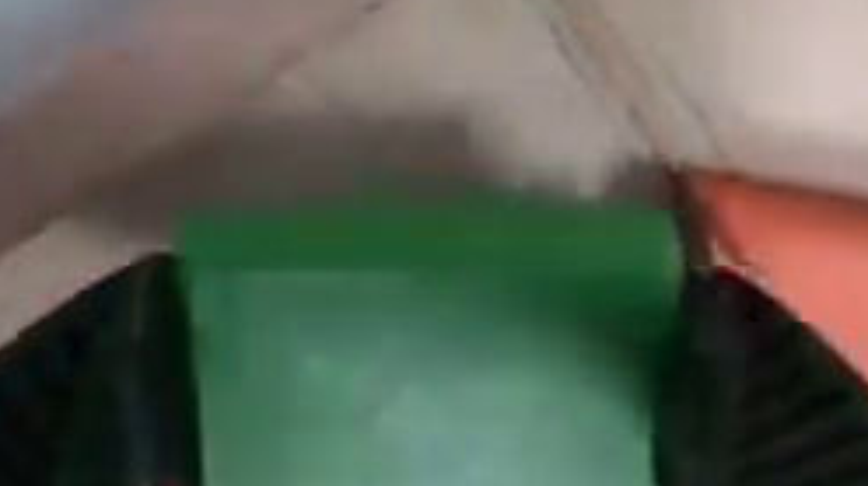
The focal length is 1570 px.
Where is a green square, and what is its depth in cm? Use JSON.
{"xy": [421, 466], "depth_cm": 11.8}
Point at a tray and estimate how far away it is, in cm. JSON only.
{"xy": [229, 22], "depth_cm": 11.7}
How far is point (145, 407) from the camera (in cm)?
11.3
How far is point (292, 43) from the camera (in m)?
0.118
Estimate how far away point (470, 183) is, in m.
0.125
